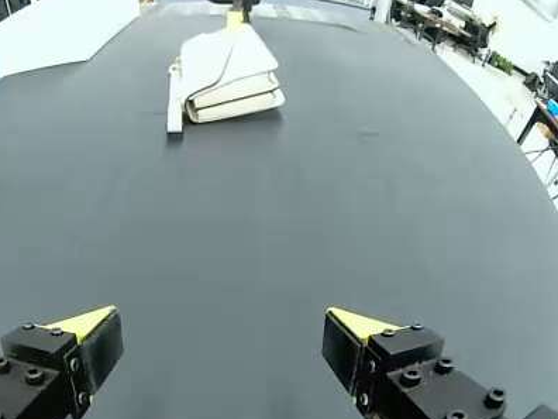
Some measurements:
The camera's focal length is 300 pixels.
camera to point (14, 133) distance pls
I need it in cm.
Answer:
About 34.0 cm.
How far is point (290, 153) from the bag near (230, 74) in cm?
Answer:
About 13.4 cm.
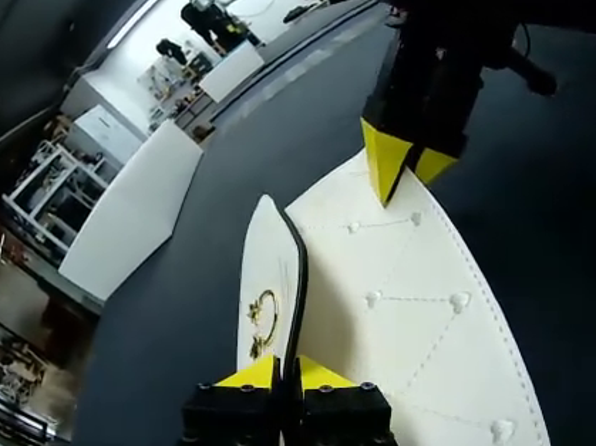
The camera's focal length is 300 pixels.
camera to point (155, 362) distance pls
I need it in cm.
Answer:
About 29.2 cm.
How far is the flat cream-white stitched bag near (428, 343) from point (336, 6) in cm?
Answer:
About 208.8 cm.
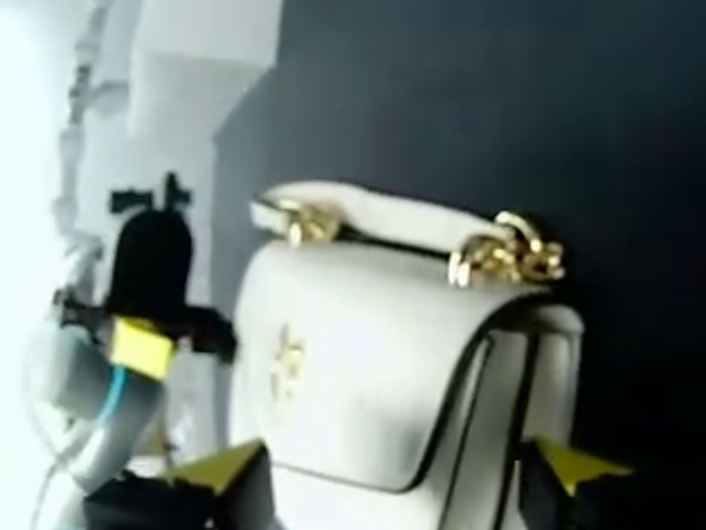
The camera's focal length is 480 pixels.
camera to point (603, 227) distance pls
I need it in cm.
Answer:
About 12.7 cm.
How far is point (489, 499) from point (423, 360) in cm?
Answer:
About 5.1 cm.
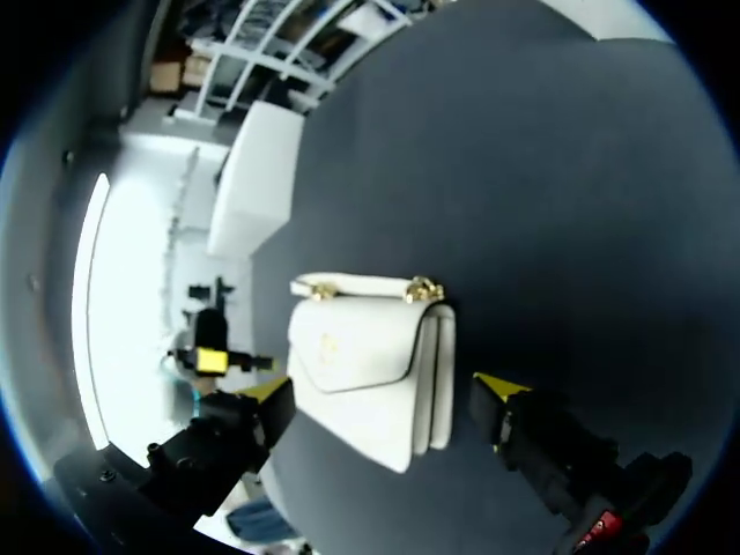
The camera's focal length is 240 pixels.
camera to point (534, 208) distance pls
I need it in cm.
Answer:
About 15.0 cm.
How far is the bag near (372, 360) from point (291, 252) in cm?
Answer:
About 33.1 cm.
